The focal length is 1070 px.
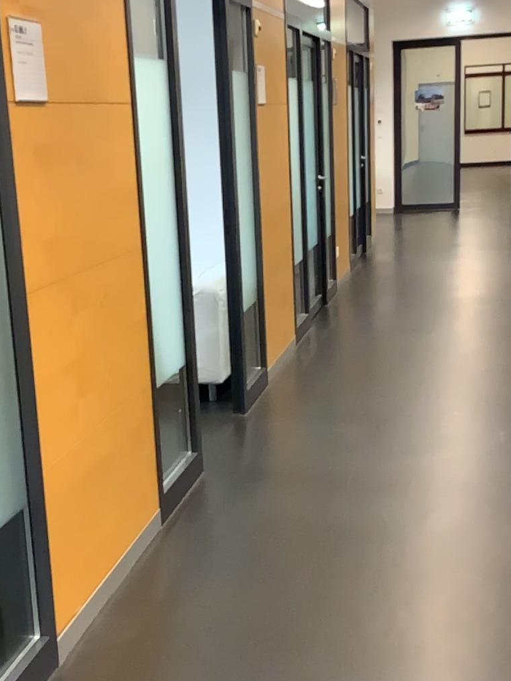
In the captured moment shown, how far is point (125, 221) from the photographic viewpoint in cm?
374

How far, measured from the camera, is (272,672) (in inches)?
117

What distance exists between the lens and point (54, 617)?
10.1ft

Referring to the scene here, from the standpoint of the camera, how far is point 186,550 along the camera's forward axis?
3835mm

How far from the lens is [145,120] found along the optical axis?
416 cm

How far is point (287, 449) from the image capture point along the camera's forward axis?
4848mm

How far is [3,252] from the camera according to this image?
2779 millimetres

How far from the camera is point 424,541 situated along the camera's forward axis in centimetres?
381

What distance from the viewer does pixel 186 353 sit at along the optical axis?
15.0 ft

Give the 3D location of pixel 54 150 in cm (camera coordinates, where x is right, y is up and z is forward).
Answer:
(-57, 54, 307)
